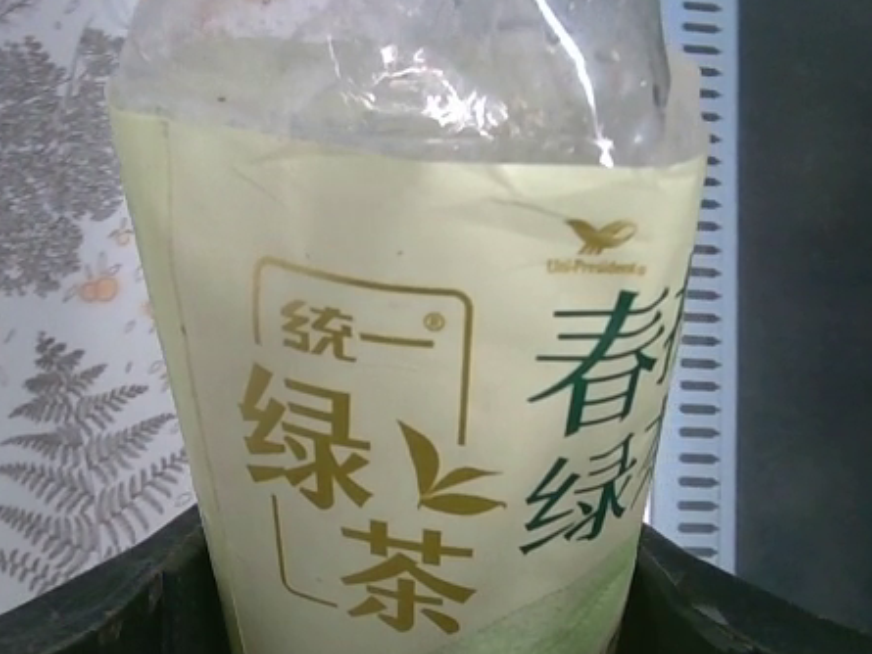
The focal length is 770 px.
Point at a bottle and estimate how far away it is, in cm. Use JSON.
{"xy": [410, 151], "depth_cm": 5.9}
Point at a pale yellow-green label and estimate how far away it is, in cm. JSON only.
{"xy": [420, 351], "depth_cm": 6.6}
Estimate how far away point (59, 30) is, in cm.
35.5
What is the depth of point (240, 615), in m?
0.099
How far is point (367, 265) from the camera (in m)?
0.063
